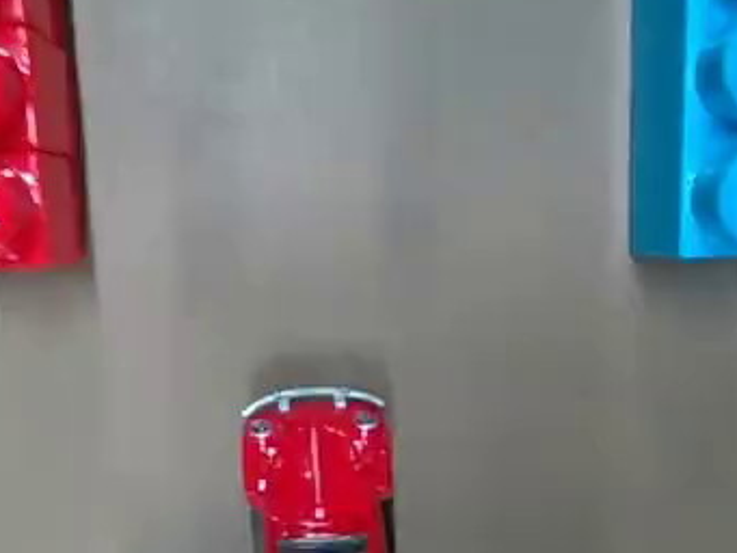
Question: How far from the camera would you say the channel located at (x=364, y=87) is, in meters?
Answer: 0.260 meters

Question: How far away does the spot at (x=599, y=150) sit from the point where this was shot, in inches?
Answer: 10.5 inches

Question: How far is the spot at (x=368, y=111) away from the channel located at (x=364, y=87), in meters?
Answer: 0.007 meters

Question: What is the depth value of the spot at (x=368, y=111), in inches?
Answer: 10.3 inches

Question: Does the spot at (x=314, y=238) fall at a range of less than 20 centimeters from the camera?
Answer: No

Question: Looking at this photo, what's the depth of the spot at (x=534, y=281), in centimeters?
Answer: 26.7 centimeters

